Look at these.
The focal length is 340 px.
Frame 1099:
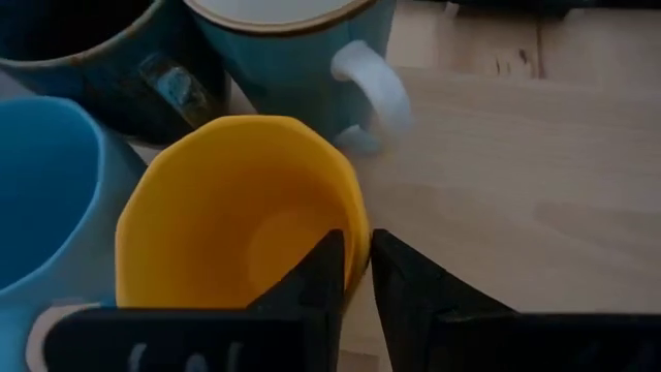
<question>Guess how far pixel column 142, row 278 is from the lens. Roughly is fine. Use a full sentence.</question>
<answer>Looking through the camera, pixel column 142, row 278 is about 4 inches away.</answer>
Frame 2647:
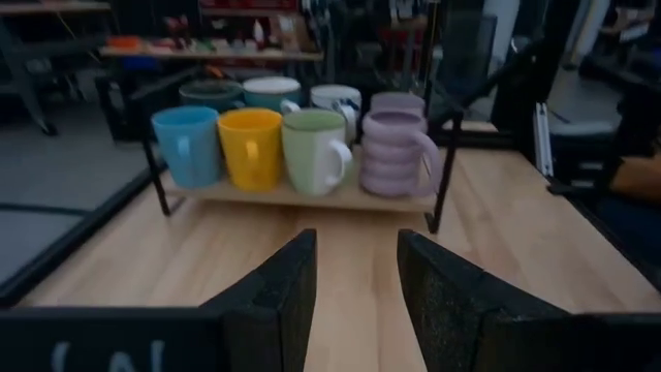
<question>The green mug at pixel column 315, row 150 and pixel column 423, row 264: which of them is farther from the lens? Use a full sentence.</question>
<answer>Of the green mug at pixel column 315, row 150 and pixel column 423, row 264, the camera is farther from the green mug at pixel column 315, row 150.</answer>
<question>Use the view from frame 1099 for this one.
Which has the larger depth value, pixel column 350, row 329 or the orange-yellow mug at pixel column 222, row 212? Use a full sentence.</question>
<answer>Between pixel column 350, row 329 and the orange-yellow mug at pixel column 222, row 212, the object deeper in the scene is pixel column 350, row 329.</answer>
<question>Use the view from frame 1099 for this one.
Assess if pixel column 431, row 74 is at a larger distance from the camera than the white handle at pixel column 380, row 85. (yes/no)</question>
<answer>Yes</answer>
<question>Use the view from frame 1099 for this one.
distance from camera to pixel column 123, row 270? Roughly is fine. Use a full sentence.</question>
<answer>Looking through the camera, pixel column 123, row 270 is about 4 inches away.</answer>
